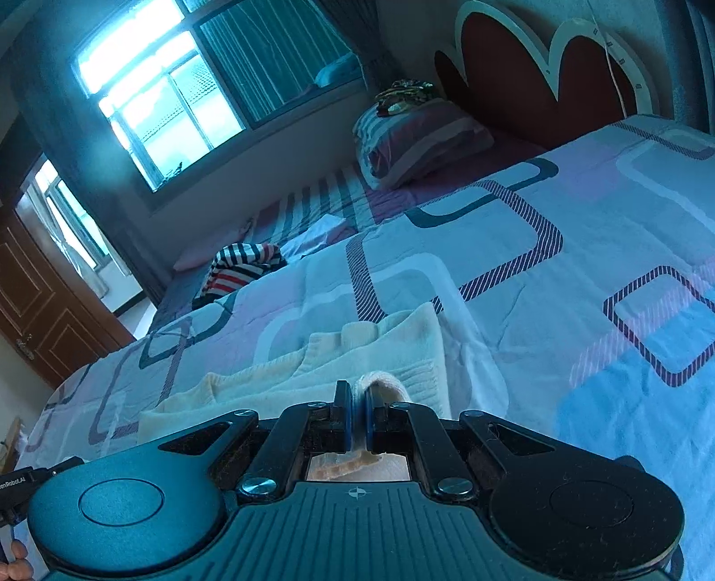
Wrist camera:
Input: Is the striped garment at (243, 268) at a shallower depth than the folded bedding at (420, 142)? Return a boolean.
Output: true
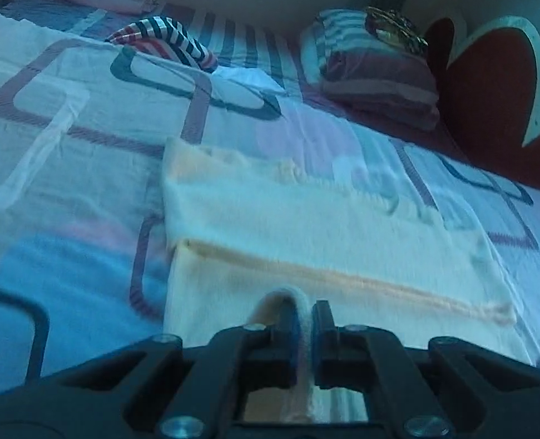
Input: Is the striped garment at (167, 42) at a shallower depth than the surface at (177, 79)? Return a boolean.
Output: false
